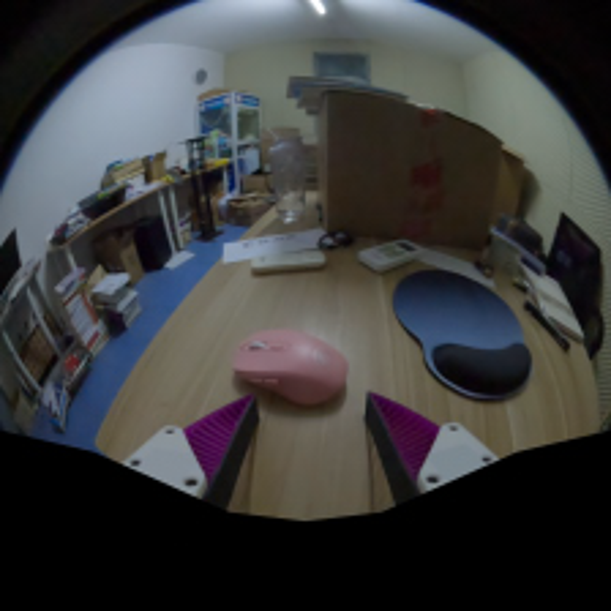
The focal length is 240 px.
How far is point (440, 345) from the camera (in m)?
0.243
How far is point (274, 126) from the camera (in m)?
2.932
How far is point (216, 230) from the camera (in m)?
2.404
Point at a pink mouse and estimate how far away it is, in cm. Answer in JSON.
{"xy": [298, 366], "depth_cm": 19.3}
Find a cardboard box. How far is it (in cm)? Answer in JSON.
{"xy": [388, 167], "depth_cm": 38.0}
